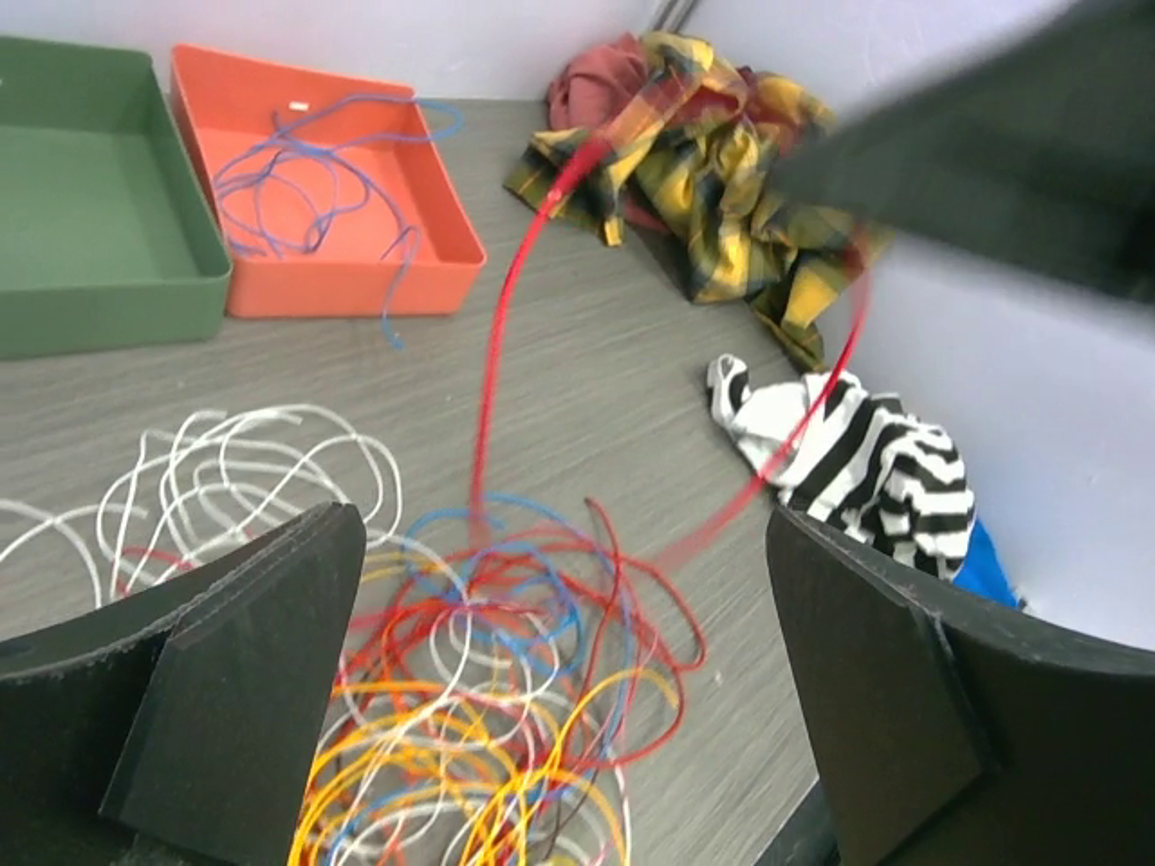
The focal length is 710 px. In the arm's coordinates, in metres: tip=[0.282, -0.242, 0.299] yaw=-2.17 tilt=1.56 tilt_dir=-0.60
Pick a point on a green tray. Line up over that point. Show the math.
Green tray: pixel (114, 257)
Where the gripper would land: (312, 802)
Offset right in the picture ≈ -0.196 m
Offset up in the picture ≈ 0.299 m
Picture right, in the arm's axes = (cos(yaw), sin(yaw)) = (cos(-2.17), sin(-2.17)) = (-0.564, -0.826)
Picture up, in the arm's axes = (-sin(yaw), cos(yaw)) = (0.826, -0.564)
Move = offset right × picture right + offset up × picture up = -0.196 × (-0.564, -0.826) + 0.299 × (0.826, -0.564) = (0.358, -0.007) m
Target = tip + move = (0.282, -0.242) + (0.358, -0.007) = (0.640, -0.249) m
Length of the move = √(0.358² + (-0.007)²) = 0.358 m
Lined up already (within 0.02 m)? 0.358 ≥ 0.02, so no
